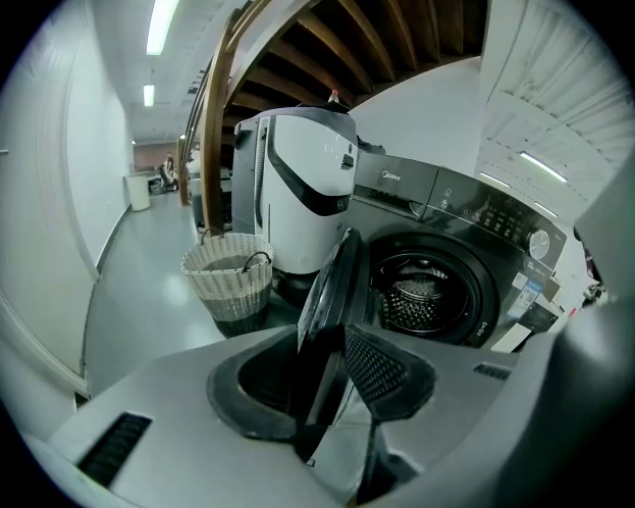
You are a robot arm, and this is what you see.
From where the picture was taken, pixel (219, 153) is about 104.7 cm away.
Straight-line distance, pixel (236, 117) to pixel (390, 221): 171.0 cm.
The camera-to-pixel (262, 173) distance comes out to 67.3 cm.
